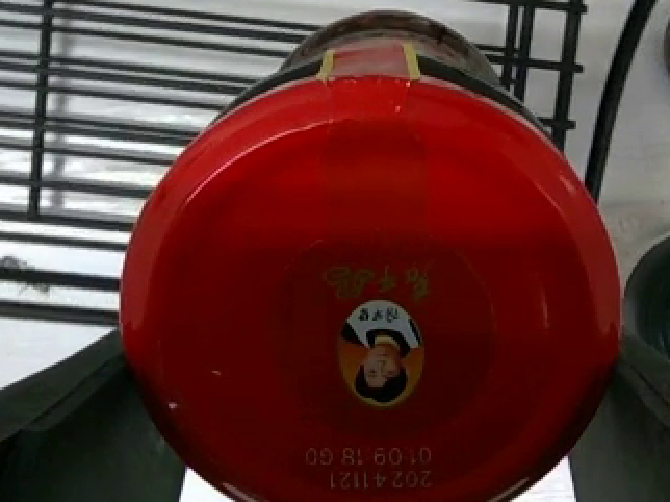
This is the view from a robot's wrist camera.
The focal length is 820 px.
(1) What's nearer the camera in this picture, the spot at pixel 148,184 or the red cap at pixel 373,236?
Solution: red cap at pixel 373,236
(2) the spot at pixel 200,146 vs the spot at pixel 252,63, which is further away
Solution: spot at pixel 252,63
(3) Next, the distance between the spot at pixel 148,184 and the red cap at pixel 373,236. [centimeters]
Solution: 31.0
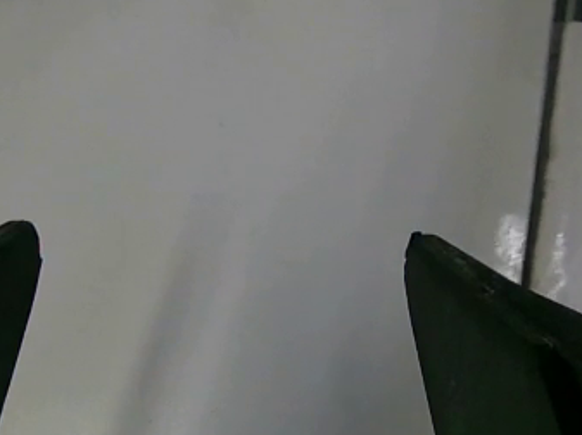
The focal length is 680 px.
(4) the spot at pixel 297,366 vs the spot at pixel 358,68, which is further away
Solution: spot at pixel 358,68
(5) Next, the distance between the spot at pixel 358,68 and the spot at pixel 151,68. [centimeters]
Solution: 13.0
